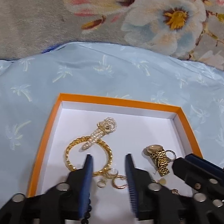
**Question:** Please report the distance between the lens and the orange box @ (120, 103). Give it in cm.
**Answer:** Close to 24 cm.

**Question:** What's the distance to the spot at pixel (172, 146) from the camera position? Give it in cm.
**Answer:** Depth: 22 cm.

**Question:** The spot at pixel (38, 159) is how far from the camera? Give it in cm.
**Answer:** Somewhere near 14 cm.

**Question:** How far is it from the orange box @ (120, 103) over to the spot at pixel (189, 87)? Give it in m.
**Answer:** Approximately 0.20 m.

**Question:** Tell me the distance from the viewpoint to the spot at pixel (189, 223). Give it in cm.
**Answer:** It's roughly 6 cm from the lens.

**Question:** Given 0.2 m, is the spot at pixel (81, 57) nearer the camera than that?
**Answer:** No.

